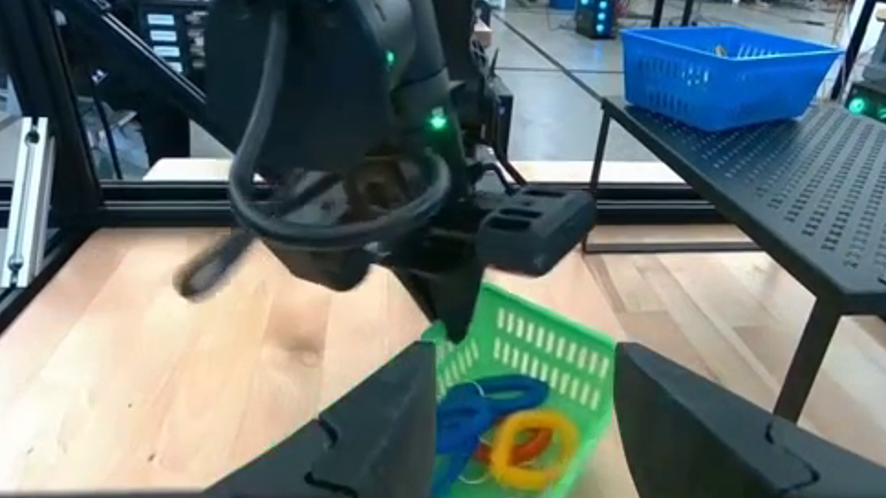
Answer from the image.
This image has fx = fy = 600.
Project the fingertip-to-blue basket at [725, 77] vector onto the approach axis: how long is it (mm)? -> Along the tool axis, the blue basket at [725, 77] sits beyond the tool tip by 349mm.
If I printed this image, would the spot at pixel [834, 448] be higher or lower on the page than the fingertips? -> The spot at pixel [834, 448] is lower in the image.
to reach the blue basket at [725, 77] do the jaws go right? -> Yes.
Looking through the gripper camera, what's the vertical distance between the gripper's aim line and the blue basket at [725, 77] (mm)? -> In the tool frame, the up-or-down offset from the tool line to the blue basket at [725, 77] is 34mm up.
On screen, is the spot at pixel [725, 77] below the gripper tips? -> No.
